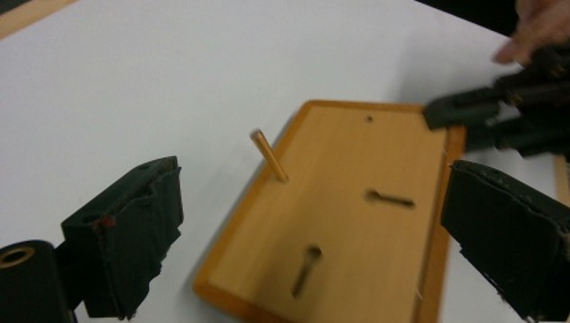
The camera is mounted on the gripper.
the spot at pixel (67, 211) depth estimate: 187 millimetres
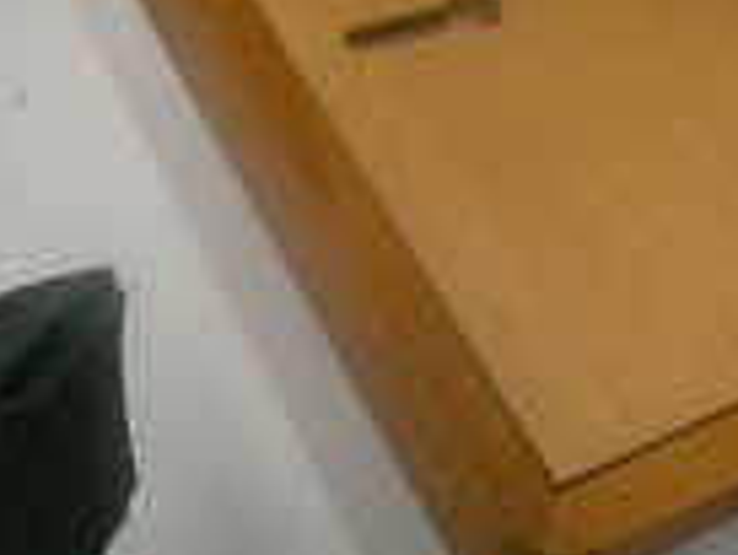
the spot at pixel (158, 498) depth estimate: 158 millimetres
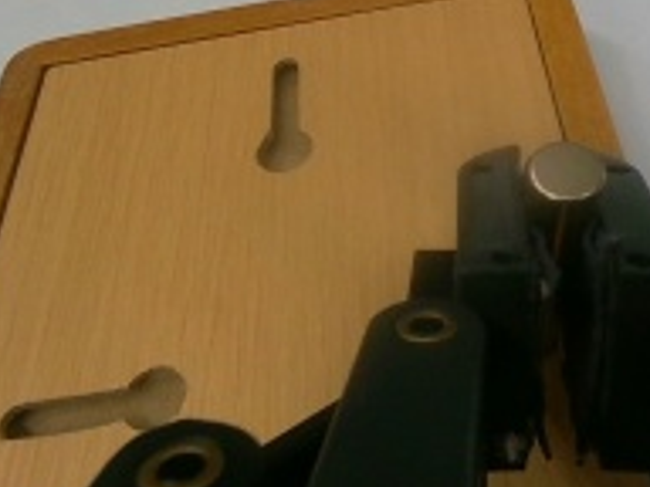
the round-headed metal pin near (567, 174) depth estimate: 86 millimetres
